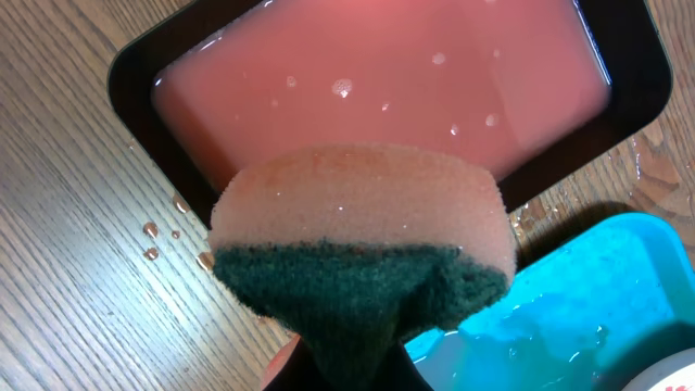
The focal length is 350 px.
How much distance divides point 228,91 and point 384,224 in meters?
0.182

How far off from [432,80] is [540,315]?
0.636 ft

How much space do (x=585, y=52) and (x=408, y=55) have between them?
118mm

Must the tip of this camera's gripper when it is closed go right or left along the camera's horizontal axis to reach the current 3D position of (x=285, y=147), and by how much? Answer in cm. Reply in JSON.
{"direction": "left", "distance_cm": 3.9}

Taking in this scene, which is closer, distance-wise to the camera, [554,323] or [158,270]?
[158,270]

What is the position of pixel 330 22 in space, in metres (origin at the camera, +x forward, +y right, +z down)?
(0.210, -0.011, -0.104)

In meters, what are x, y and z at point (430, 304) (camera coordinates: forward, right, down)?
(0.066, 0.015, 0.020)

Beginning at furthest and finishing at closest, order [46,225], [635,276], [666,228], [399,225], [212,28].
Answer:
[635,276]
[666,228]
[46,225]
[212,28]
[399,225]

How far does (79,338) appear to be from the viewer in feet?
0.778

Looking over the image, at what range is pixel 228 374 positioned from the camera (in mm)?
253

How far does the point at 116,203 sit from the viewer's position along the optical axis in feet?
0.731

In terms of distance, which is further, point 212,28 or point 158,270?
point 158,270

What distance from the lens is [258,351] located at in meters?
0.252

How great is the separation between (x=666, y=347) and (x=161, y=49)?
0.417 meters

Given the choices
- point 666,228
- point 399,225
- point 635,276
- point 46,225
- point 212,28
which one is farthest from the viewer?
point 635,276

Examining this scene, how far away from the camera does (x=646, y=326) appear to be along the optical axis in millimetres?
279

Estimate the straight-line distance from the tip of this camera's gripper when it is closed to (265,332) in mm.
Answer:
177

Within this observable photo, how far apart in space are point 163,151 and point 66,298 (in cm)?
13.1

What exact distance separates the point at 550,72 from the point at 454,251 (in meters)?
0.221

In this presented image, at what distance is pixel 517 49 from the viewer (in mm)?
225

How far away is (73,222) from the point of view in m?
0.222

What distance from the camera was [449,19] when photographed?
0.713ft

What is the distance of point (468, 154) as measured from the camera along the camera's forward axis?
0.769 feet

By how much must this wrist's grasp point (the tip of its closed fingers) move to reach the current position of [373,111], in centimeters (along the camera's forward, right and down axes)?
(12.8, 1.7, -8.8)

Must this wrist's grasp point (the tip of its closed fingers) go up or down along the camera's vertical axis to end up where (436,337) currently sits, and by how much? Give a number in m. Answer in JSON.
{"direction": "down", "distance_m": 0.071}

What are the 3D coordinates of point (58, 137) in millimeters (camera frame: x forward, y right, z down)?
(212, -177, -36)

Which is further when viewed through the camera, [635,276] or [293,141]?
[635,276]
